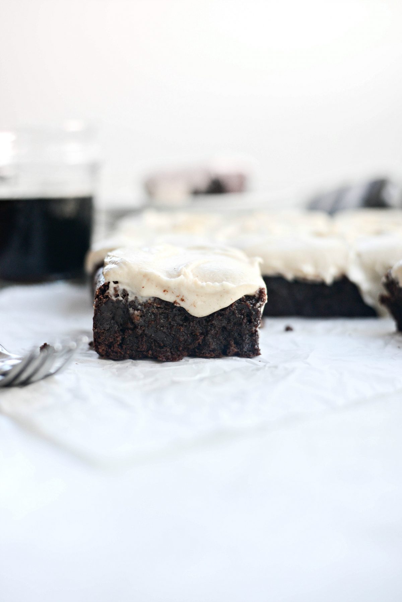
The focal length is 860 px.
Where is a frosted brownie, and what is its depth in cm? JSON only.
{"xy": [178, 303], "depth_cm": 29.7}
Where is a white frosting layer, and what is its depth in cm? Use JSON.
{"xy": [185, 276], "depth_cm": 29.8}
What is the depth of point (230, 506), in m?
0.229
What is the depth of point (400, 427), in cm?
25.3
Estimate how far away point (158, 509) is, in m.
0.227
